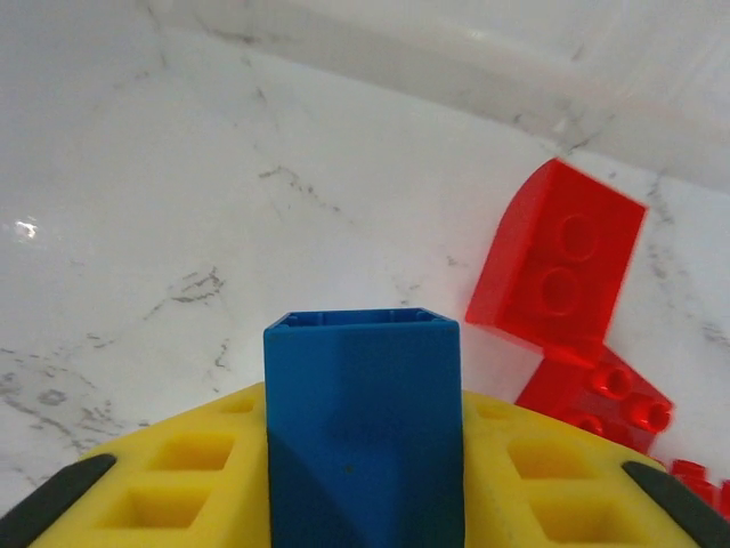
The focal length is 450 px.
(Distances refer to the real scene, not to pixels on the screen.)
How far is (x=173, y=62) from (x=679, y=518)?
142 mm

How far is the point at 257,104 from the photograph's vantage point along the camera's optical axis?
0.411 ft

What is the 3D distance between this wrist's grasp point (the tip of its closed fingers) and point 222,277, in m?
0.055

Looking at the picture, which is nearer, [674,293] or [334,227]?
[334,227]

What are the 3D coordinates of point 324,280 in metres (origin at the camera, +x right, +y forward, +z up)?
(-0.011, 0.127, -0.002)

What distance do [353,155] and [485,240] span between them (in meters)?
0.048

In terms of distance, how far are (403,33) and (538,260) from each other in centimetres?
8.0

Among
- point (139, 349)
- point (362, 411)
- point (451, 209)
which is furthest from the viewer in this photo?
point (451, 209)

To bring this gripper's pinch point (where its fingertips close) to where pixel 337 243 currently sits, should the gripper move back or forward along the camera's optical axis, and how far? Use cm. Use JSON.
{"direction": "forward", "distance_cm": 3.3}

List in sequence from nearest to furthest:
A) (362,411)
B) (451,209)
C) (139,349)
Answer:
1. (362,411)
2. (139,349)
3. (451,209)

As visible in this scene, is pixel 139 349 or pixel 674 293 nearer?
pixel 139 349

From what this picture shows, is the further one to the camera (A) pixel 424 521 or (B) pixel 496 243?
(B) pixel 496 243

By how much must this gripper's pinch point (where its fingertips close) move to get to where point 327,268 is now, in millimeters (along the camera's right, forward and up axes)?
(-11, 32, 31)

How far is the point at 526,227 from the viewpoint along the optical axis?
11.7 cm

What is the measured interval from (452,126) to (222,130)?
6.8 centimetres

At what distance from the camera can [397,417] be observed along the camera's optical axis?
0.241 ft

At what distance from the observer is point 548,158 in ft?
0.471

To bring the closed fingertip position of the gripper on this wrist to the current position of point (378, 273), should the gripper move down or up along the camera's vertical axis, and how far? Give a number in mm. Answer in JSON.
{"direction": "up", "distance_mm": 29}

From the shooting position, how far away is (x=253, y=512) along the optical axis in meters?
0.067

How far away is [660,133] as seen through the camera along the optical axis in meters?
0.153

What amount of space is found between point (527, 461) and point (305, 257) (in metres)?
0.077

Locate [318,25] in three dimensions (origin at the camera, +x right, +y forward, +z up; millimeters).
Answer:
(-13, 130, 72)

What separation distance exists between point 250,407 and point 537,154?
116mm

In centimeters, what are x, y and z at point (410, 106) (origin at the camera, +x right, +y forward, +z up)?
(1.4, 13.5, 5.0)

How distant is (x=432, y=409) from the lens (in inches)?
2.91

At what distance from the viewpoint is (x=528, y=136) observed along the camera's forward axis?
142 mm

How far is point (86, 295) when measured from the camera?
0.114 m
